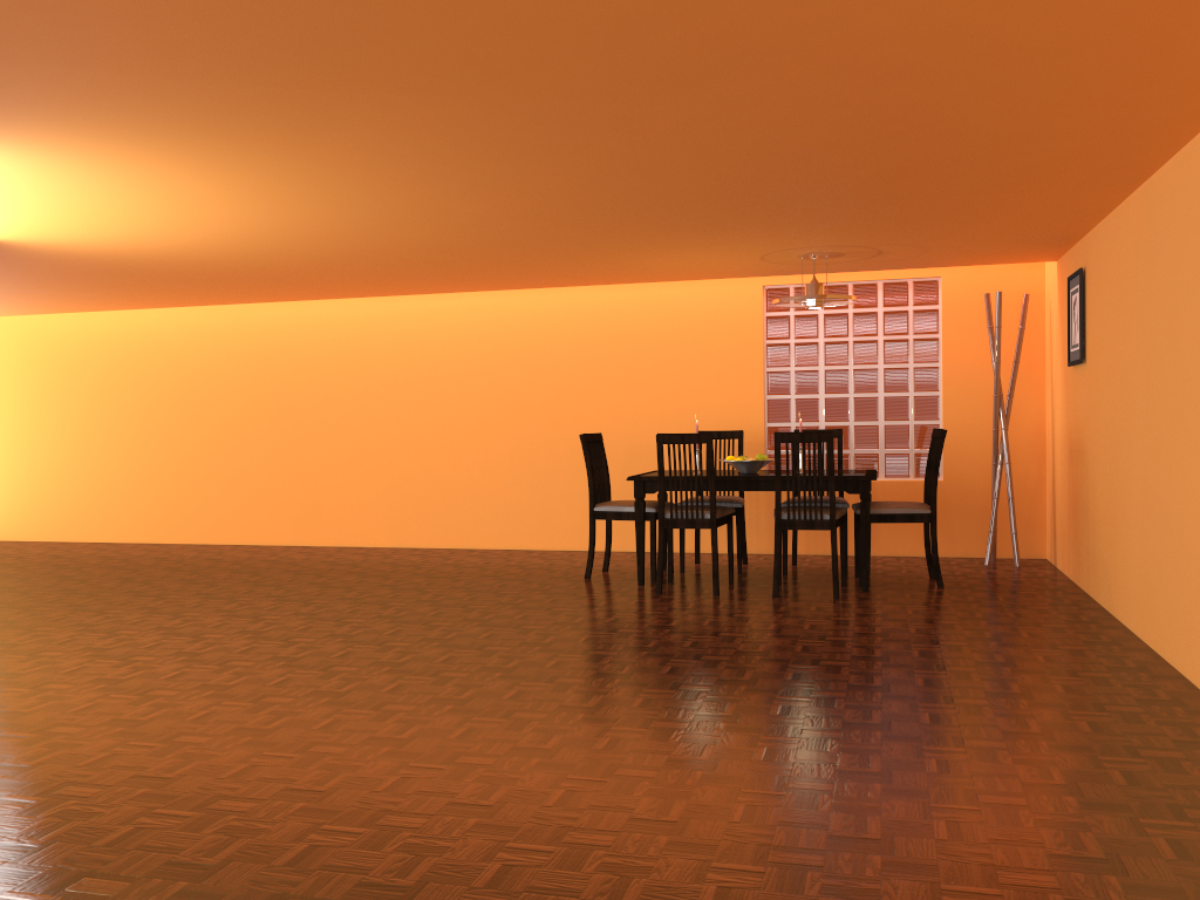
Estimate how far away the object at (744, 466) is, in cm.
559.7
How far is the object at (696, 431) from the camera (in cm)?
558.3
